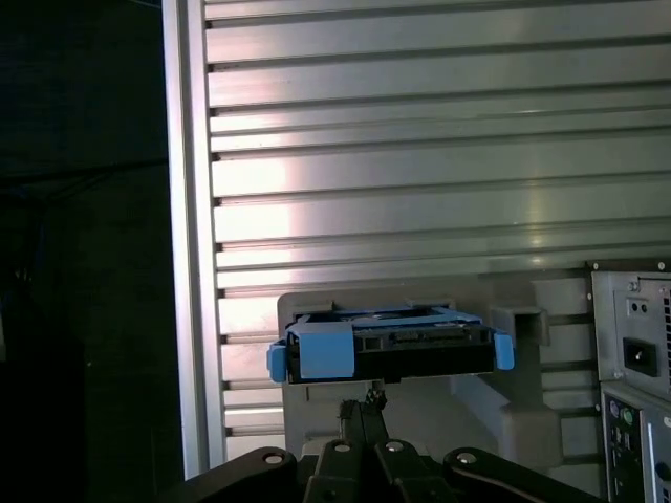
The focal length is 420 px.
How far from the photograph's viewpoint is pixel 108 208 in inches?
46.76

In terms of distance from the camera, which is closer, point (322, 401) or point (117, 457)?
point (322, 401)

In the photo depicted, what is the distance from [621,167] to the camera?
356mm

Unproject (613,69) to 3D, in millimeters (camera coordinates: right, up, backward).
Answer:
(243, 163, -357)

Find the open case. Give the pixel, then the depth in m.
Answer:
(629, 367), 0.320 m

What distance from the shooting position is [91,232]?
1187 millimetres

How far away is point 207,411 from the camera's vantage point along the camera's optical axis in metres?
0.356

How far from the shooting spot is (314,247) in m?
0.359

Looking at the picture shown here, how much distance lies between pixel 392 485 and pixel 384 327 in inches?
4.77

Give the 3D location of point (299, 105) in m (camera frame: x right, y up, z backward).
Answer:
(-0.030, 0.133, -0.363)

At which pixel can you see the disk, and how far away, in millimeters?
(394,344), 202 millimeters

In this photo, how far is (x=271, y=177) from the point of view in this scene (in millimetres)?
362

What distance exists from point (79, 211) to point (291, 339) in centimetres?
122.9

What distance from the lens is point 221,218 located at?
0.362 meters

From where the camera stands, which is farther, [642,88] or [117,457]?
[117,457]

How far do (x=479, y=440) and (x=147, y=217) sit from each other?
1.096 metres

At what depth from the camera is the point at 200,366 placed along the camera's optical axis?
1.184ft

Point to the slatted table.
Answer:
(419, 156)

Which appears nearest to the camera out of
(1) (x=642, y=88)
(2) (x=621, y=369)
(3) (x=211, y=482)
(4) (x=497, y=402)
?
(3) (x=211, y=482)

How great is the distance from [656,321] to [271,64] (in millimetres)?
366
